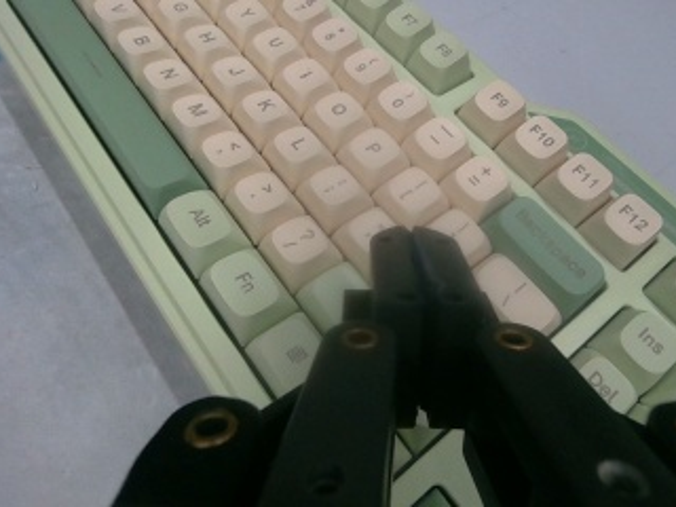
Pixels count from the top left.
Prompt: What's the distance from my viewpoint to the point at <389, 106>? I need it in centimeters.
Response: About 15.0 cm.

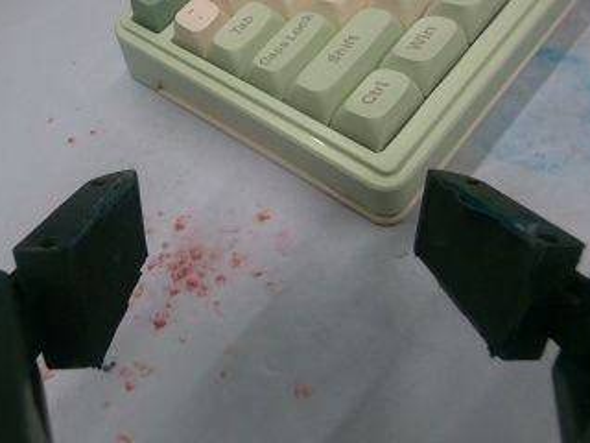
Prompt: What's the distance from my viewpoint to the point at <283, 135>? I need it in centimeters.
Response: About 12.8 cm.

